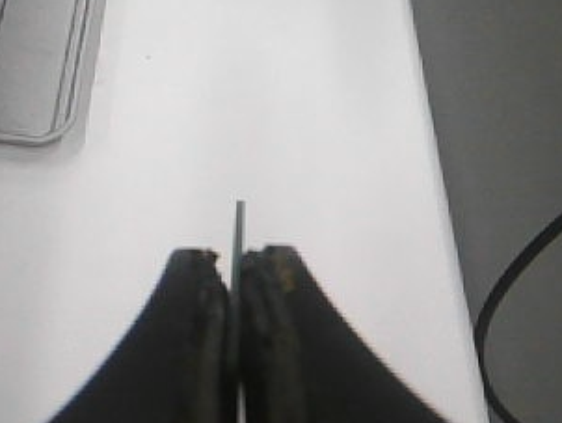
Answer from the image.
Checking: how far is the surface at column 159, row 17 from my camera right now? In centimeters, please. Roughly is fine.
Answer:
48 cm
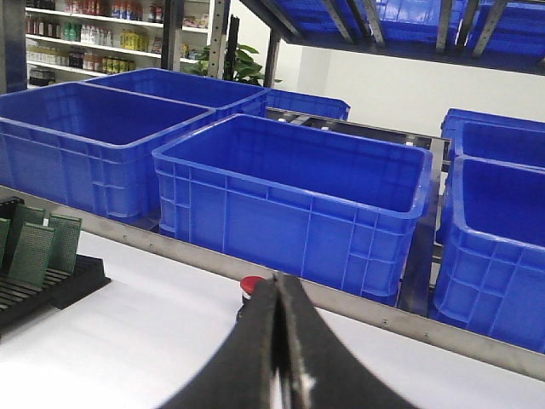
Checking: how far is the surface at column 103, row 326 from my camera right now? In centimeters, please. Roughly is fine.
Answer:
54 cm
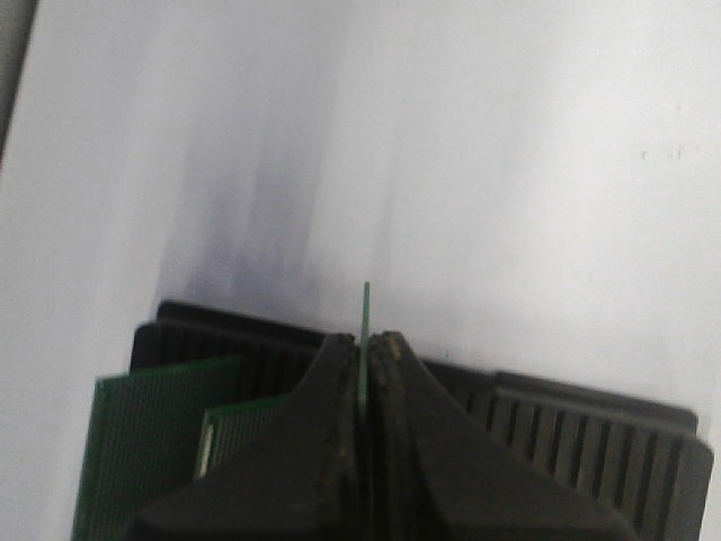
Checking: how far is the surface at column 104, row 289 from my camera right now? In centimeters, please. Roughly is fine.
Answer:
30 cm
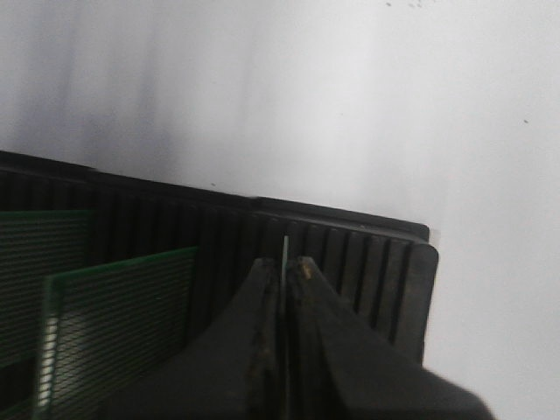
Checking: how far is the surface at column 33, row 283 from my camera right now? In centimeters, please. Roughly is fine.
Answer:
17 cm
